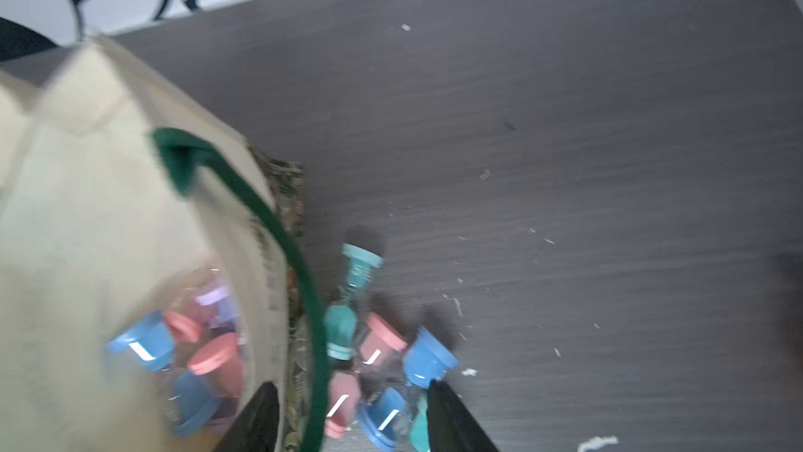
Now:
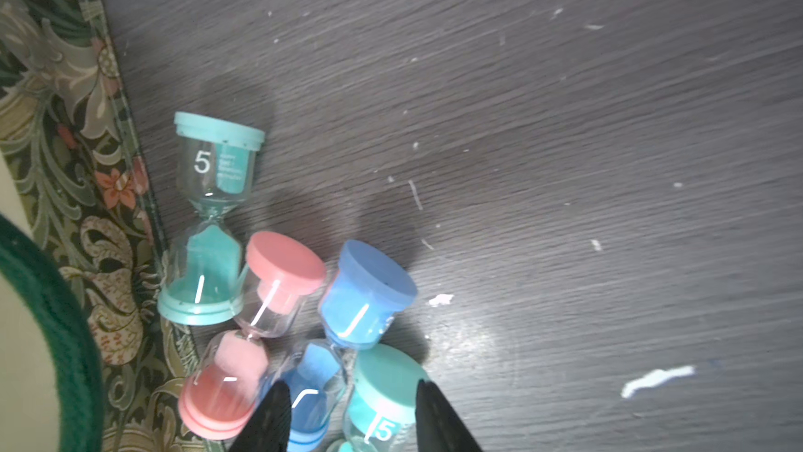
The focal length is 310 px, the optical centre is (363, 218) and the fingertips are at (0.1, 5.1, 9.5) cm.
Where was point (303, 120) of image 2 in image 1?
[400, 256]
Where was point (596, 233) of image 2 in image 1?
[557, 345]
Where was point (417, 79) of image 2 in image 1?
[463, 248]
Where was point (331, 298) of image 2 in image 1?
[408, 355]
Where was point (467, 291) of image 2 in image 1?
[485, 369]
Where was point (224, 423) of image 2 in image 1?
[339, 429]
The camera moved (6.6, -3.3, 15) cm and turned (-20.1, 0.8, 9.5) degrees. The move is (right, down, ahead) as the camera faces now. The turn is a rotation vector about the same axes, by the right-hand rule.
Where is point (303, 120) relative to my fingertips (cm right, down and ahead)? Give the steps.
Match in image 1: (400, 256)
Lens distortion: small
Corrected for the turn = (400, 256) rotated by (20.1, -0.8, -9.5) degrees = (393, 140)
Disparity in x = 393 - 303 = 90 px
Pixels from centre = 393 - 363 = 30 px
Depth = (focal length * move right - pixels from centre * move ahead) / disparity = (310 * 6.6 - 30 * 15) / 90 = (2046 - 450) / 90 = 1596 / 90 = 17.7 cm
Right of the camera ~ -3.4 cm
Down from the camera ~ -5.2 cm
Offset = (right, down, depth) - fingertips = (-3.4, -5.2, 17.7) - (0.1, 5.1, 9.5) = (-3.5, -10.3, 8.2) cm
If I closed now, would that point be between the fingertips? no
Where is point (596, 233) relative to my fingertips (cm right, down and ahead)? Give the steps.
Match in image 1: (557, 345)
Lens distortion: small
Corrected for the turn = (557, 345) rotated by (20.1, -0.8, -9.5) degrees = (548, 199)
Disparity in x = 548 - 596 = -48 px
Pixels from centre = 548 - 363 = 185 px
Depth = (focal length * move right - pixels from centre * move ahead) / disparity = (310 * 6.6 - 185 * 15) / (-48) = (2046 - 2775) / (-48) = -729 / (-48) = 15.2 cm
Right of the camera = (x - centre x) * depth / focal length = (596 - 363) * 15.2 / 310 = 11.4 cm
Down from the camera = (y - centre y) * depth / focal length = (233 - 218) * 15.2 / 310 = 0.7 cm
Offset = (right, down, depth) - fingertips = (11.4, 0.7, 15.2) - (0.1, 5.1, 9.5) = (11.3, -4.4, 5.7) cm
If I closed now, would that point be between the fingertips? no
